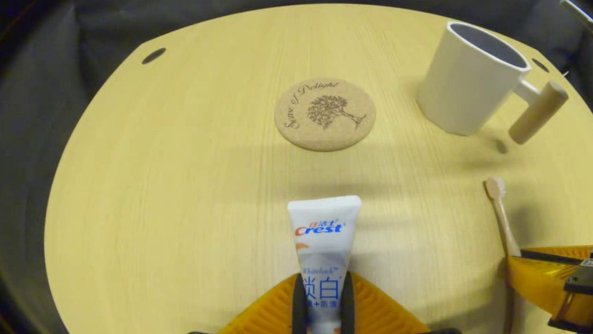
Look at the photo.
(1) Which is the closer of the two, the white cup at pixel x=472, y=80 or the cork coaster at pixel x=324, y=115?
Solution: the white cup
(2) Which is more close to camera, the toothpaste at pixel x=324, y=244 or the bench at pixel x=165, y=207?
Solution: the toothpaste
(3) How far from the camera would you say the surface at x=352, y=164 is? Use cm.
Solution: 17.6 cm
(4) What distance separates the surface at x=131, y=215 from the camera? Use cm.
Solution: 17.8 cm
